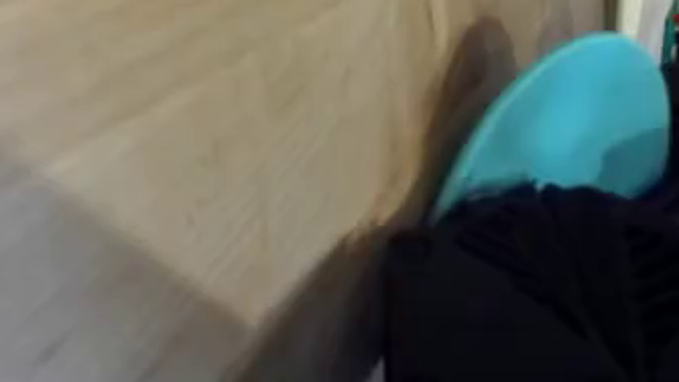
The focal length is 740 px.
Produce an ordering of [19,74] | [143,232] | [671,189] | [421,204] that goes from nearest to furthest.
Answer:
[19,74], [143,232], [421,204], [671,189]

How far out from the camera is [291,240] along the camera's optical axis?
12.8 centimetres

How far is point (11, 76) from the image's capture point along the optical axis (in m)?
0.073

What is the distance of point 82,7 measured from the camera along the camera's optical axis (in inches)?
3.10

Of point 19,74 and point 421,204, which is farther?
point 421,204

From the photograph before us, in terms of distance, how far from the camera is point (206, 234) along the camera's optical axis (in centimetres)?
10.6

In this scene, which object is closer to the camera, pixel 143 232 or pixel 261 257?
pixel 143 232

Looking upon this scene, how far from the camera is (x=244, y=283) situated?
11.7cm

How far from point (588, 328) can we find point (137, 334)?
8.6cm

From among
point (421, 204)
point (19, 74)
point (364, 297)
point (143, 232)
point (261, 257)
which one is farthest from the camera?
point (421, 204)

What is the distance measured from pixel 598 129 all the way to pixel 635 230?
0.050 meters

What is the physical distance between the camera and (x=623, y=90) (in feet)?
0.675

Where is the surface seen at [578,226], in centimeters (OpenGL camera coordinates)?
(5.4, -0.8, -16.7)

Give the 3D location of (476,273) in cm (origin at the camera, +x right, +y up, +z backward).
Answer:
(2.8, -1.7, -15.1)

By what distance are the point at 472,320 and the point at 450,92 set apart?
0.070 metres

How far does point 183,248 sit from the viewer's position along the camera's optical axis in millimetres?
101

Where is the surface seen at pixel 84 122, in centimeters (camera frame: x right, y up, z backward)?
(-2.8, 0.8, -8.2)

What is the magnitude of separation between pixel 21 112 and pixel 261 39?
0.142ft

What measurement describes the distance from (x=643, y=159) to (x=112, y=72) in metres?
0.173

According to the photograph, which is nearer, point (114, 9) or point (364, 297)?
point (114, 9)

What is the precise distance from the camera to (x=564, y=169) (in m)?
0.208

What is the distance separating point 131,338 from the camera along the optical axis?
3.74 inches

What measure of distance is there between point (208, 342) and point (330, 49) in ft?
0.177
